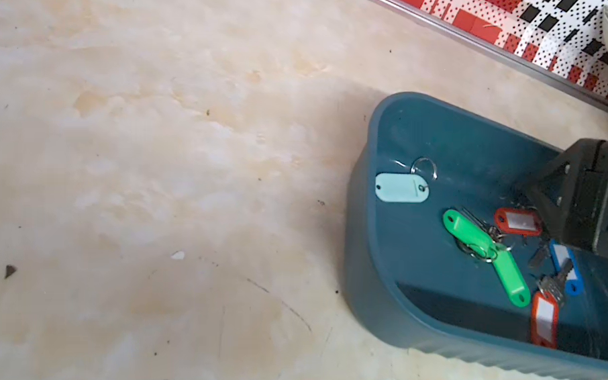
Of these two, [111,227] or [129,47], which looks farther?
[129,47]

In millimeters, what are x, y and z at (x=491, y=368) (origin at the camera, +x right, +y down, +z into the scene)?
(131, 115, 306)

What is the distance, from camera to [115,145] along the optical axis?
0.299 m

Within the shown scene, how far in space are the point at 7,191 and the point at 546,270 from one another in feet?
1.242

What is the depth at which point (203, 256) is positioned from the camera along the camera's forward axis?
0.926ft

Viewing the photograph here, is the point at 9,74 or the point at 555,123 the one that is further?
the point at 555,123

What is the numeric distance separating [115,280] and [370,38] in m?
0.311

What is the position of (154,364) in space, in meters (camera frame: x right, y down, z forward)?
(-0.071, 0.081, 0.247)

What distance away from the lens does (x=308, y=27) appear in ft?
1.380

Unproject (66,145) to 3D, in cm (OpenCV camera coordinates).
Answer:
(-13.6, -2.6, 28.9)

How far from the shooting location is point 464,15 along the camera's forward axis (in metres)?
0.556

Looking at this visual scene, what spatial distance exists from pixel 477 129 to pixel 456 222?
0.071 m

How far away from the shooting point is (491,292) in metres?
0.334

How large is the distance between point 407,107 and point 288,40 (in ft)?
0.454

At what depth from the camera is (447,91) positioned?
1.466ft

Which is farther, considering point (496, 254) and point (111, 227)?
point (496, 254)

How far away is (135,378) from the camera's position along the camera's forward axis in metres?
0.242

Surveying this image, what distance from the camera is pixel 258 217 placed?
0.306 m

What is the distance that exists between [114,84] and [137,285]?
132 millimetres

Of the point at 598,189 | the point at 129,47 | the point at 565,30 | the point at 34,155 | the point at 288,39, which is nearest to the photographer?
the point at 598,189

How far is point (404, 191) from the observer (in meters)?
0.350

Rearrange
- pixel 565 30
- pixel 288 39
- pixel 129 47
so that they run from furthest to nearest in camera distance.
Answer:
pixel 565 30 > pixel 288 39 > pixel 129 47

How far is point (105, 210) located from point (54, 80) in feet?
0.302
